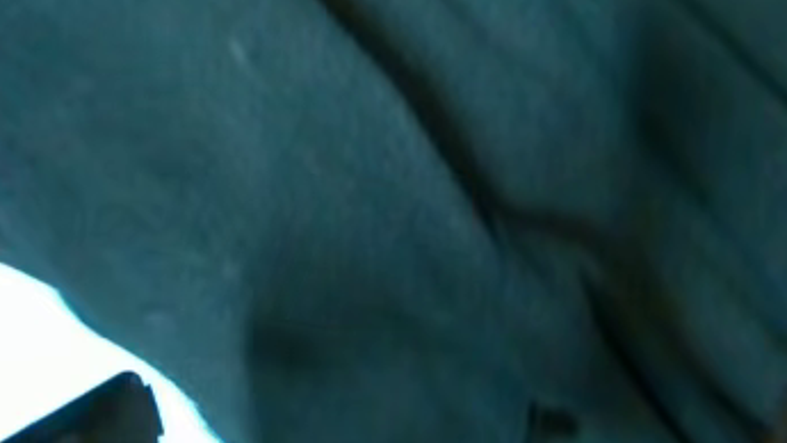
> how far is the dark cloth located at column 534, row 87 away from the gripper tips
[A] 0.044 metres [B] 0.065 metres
[B]
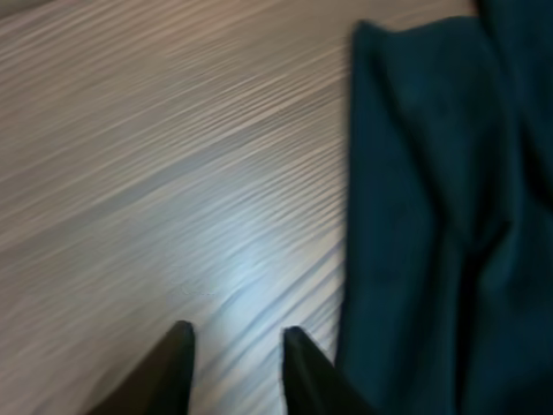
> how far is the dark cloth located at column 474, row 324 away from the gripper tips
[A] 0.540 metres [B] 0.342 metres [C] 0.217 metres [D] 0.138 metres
[C]
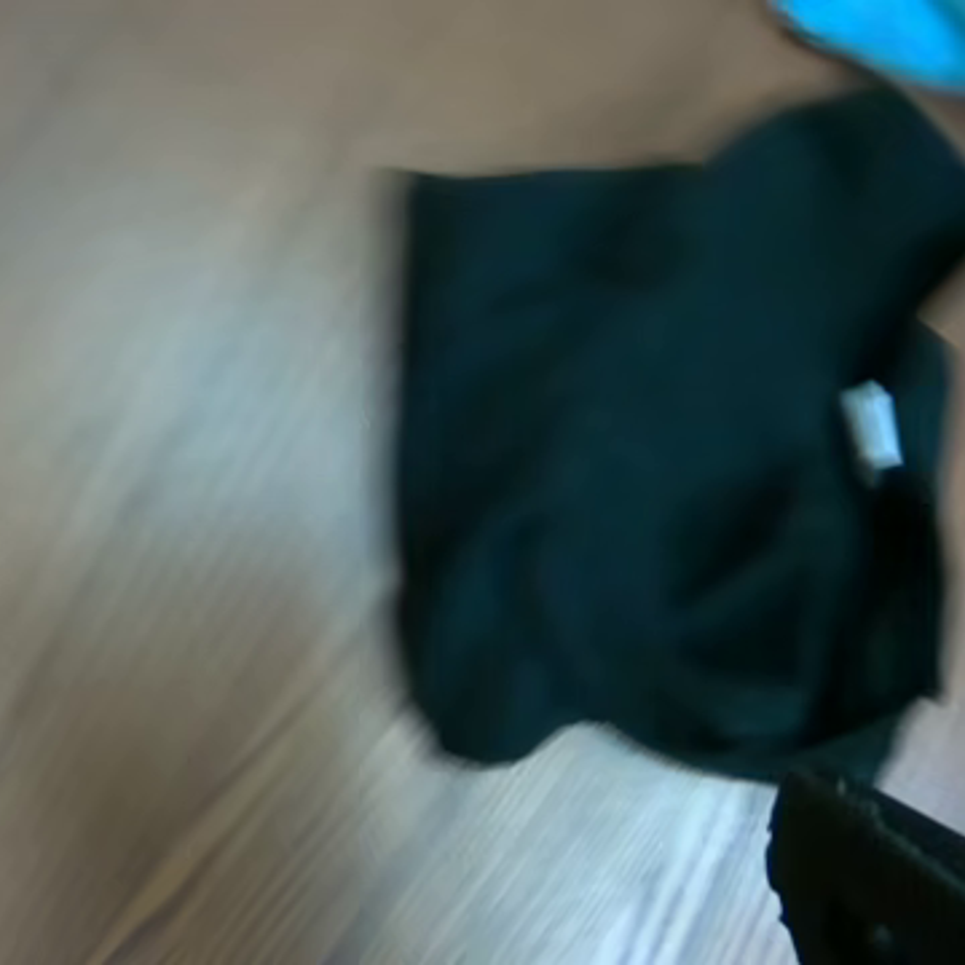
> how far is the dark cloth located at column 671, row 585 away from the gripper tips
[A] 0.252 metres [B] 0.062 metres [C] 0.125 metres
[A]
